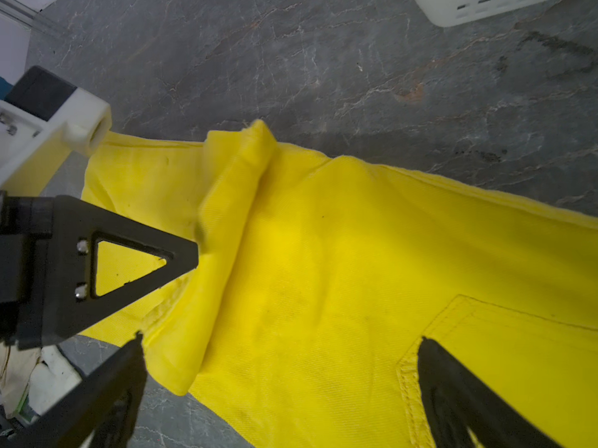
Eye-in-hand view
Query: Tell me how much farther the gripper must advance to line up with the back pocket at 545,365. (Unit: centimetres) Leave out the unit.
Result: 3.3
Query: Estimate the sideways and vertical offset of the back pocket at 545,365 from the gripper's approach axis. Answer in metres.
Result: right by 0.139; down by 0.050
